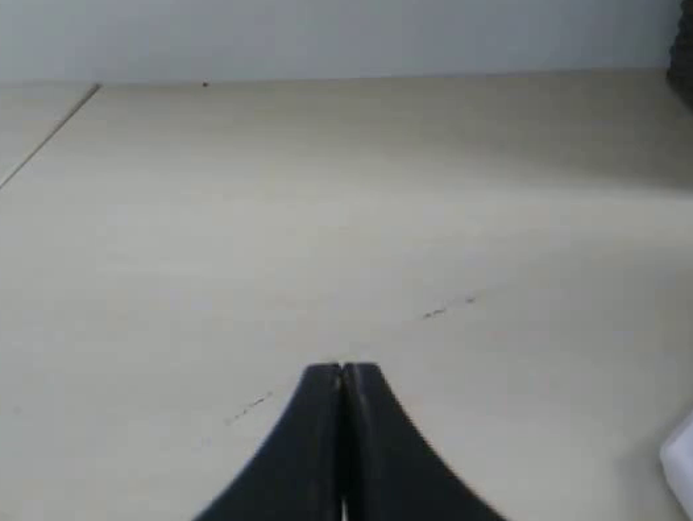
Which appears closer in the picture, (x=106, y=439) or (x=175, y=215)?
(x=106, y=439)

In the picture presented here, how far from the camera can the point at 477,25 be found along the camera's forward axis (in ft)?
1.990

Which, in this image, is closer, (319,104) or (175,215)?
(175,215)

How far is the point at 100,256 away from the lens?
1.433ft

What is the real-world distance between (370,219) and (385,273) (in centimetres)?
6.0

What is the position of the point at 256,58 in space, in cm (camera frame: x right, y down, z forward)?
(-9.1, -20.3, 64.6)

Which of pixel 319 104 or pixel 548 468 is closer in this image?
pixel 548 468

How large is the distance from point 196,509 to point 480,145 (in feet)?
1.165

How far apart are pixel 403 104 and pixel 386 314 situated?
11.08 inches

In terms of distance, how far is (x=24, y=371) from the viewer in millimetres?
359

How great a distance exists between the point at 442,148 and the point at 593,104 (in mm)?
150

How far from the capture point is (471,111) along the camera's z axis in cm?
57.3

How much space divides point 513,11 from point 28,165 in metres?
0.451

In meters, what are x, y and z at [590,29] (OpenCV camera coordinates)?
(0.225, -0.213, 0.601)

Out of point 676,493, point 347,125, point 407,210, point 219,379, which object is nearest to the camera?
point 676,493

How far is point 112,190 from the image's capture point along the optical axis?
0.504m

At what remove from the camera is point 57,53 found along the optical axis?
66.2 centimetres

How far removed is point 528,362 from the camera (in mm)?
340

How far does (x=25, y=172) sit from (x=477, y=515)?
55.2cm

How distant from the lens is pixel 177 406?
332 mm

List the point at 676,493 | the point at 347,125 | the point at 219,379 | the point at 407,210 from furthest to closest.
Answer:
1. the point at 347,125
2. the point at 407,210
3. the point at 219,379
4. the point at 676,493

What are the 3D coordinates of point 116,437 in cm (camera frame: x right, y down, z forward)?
(-11.2, 8.6, 32.0)

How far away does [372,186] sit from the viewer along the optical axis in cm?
48.5
